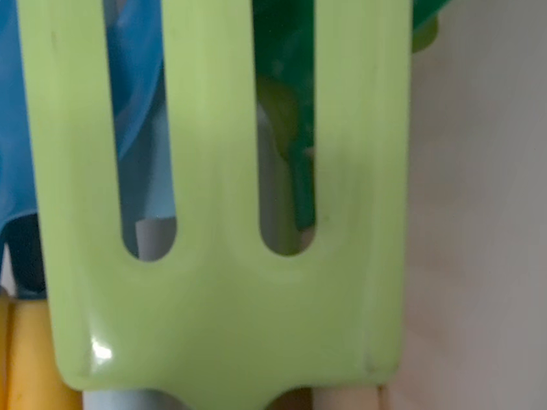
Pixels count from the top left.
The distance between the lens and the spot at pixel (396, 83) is 80 millimeters.
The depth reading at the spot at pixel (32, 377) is 85 millimeters.
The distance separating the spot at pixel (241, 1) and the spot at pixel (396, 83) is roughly 30 millimeters.
